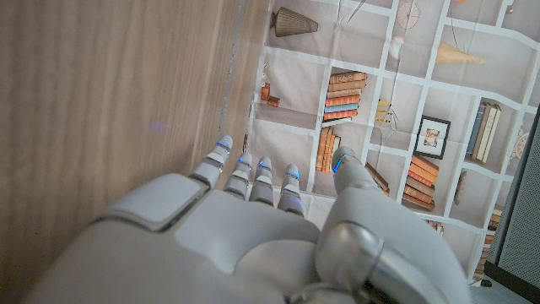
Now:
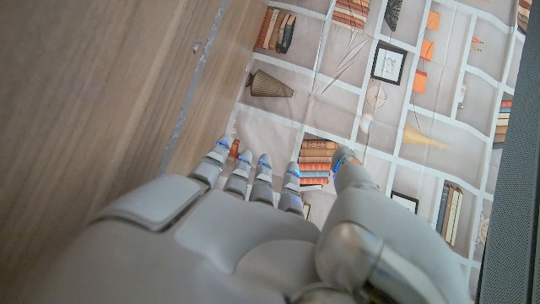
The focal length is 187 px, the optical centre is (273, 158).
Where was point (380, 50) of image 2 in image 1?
out of view
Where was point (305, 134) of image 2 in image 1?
[333, 69]
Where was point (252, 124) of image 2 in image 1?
[280, 66]
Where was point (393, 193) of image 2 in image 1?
[423, 118]
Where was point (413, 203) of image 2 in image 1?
[445, 125]
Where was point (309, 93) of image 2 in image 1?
[334, 23]
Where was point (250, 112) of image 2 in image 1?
[277, 54]
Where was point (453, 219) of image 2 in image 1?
[487, 137]
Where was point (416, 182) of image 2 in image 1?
[449, 104]
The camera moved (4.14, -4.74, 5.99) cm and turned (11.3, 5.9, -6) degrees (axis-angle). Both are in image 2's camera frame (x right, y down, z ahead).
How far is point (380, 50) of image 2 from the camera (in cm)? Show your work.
Same point in image 1: out of view, so can't triangulate
Depth ≈ 57.5 cm
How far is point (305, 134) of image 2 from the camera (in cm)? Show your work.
Same point in image 1: (333, 69)
Lens distortion: small, but non-square pixels can throw off triangulation
Depth ≈ 53.8 cm
